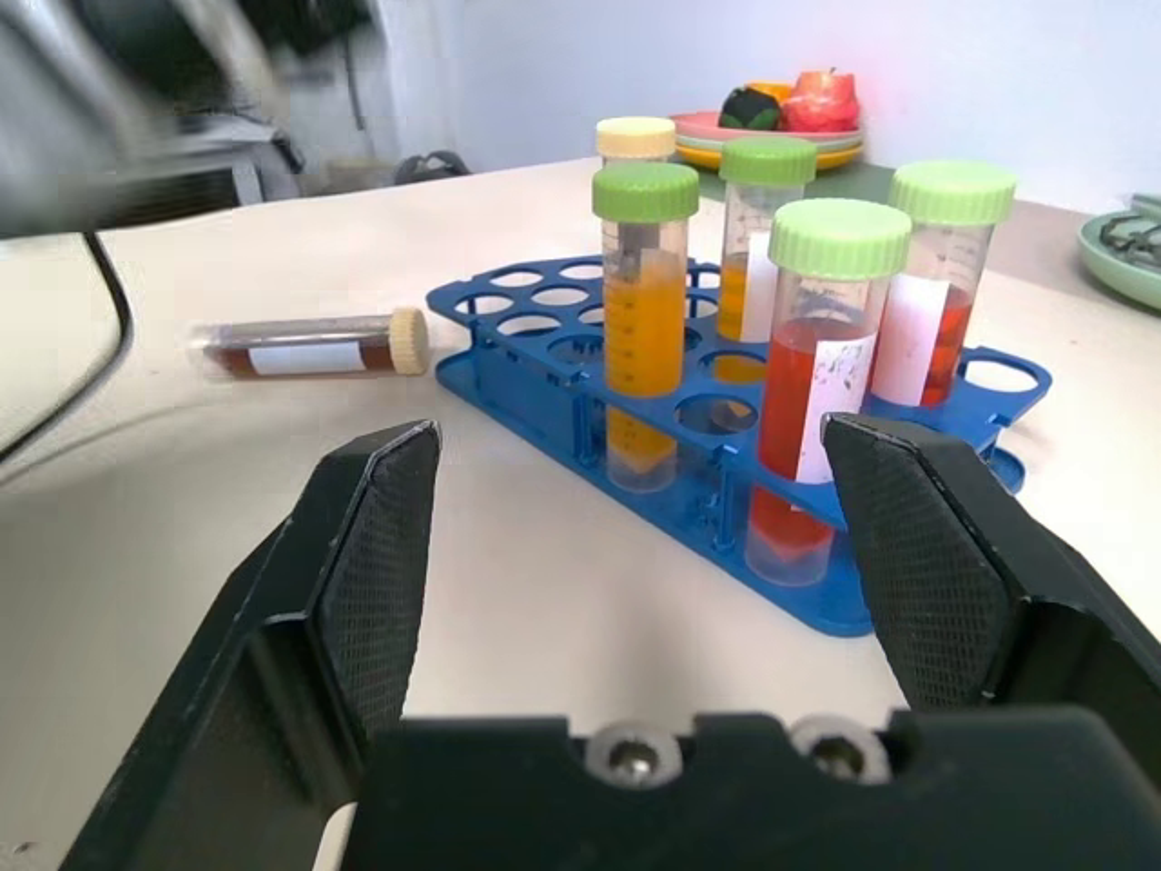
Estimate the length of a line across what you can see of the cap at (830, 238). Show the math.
Real span ~ 3.2 cm
Edges: (774, 230), (907, 249)
Span in pixels = sqrt((907 - 774)**2 + (249 - 230)**2) = 134 px
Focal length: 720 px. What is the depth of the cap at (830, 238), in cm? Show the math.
Depth = focal length * real span / span in pixels = 720 * 3.2 / 134 = 17.2 cm
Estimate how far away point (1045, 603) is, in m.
0.060
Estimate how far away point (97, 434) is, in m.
0.304
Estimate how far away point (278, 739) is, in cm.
6.2
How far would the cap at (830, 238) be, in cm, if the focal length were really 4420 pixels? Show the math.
Depth = focal length * real span / span in pixels = 4420 * 3.2 / 134 = 105.6 cm
